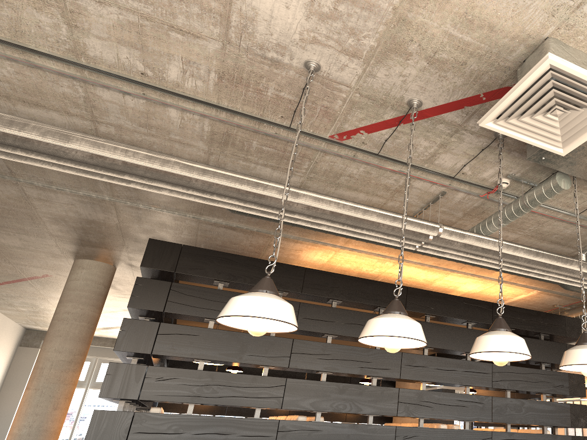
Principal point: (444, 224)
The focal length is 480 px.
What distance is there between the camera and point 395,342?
7.94 ft

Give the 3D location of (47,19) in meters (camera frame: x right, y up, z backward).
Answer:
(-2.15, 1.12, -2.58)

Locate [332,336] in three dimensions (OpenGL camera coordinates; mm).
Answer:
(-1211, -1207, -5174)

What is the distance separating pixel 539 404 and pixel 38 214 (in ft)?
20.0

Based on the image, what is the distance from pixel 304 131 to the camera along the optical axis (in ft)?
11.2

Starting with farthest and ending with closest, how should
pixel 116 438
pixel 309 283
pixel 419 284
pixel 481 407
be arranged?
pixel 419 284 > pixel 481 407 > pixel 309 283 > pixel 116 438

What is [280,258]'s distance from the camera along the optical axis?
239 inches

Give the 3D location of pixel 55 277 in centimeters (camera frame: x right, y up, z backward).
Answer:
(-602, -82, -737)

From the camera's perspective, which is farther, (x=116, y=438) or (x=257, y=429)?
(x=257, y=429)

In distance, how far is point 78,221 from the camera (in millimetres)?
5225

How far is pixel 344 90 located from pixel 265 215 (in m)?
1.46

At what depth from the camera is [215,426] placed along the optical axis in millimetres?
4327

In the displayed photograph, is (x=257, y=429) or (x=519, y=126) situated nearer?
(x=519, y=126)

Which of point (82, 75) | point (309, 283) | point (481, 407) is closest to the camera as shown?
point (82, 75)

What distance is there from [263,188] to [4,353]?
11920 mm

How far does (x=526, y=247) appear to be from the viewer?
4.47 meters

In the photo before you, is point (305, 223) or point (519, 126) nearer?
point (519, 126)

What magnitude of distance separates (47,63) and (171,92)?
27.0 inches

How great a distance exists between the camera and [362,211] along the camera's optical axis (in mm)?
3794

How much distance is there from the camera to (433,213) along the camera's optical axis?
183 inches

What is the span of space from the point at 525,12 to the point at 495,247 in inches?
90.9

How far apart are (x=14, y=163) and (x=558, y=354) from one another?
617 cm

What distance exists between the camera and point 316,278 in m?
5.23
